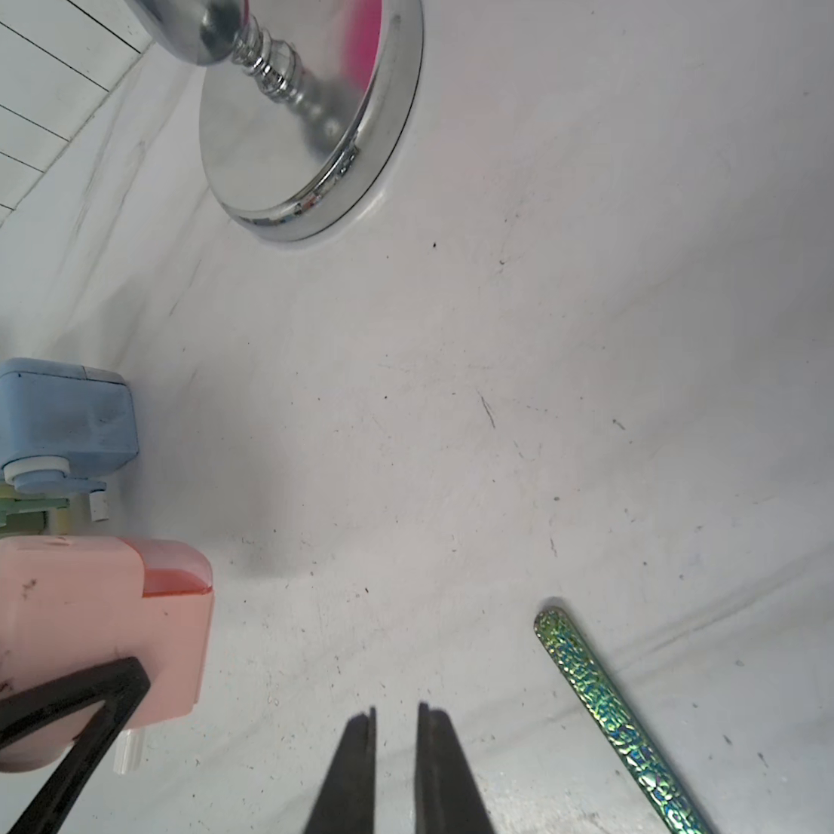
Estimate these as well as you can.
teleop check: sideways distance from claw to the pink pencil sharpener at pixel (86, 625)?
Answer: 11.9 centimeters to the left
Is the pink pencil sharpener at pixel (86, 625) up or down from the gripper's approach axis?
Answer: Down
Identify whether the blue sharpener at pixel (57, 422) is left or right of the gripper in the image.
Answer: Left
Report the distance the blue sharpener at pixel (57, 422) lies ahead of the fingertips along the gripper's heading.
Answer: 23.7 centimeters
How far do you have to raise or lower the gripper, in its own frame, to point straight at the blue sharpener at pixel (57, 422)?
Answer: 4.3 centimeters down
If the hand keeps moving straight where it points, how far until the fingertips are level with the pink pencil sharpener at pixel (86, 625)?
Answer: 8.2 centimeters
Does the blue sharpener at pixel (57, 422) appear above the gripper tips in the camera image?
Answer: Yes
